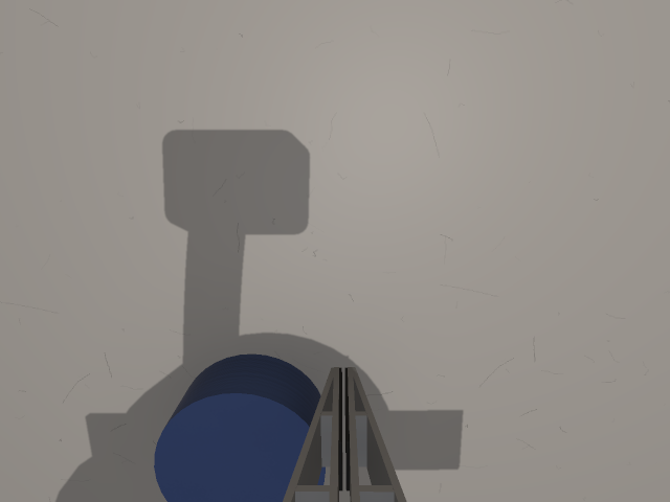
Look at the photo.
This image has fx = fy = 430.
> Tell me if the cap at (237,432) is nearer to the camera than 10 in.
yes
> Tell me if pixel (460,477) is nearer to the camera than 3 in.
no
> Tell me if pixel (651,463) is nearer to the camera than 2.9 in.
no
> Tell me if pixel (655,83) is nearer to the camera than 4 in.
no
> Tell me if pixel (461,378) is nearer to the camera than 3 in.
no
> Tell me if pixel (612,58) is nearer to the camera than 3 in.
no
